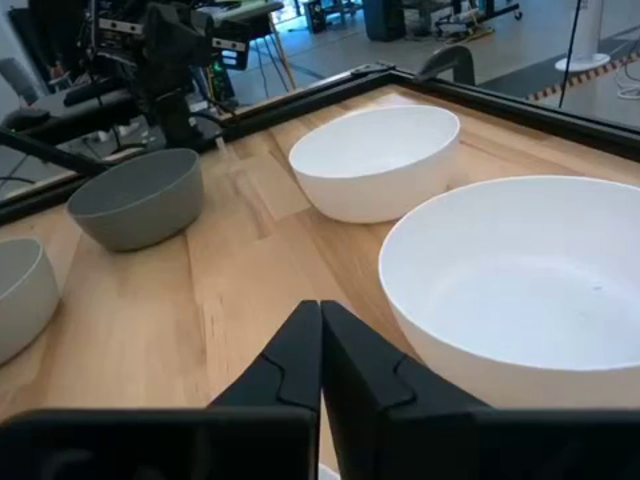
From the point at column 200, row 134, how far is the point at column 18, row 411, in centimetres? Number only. 49.3
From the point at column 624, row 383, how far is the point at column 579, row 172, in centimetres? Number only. 27.4
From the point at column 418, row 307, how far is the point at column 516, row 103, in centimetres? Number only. 34.9
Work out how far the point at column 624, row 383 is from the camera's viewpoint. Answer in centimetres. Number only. 17.8
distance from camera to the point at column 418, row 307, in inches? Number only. 10.9
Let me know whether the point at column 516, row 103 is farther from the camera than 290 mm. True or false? true
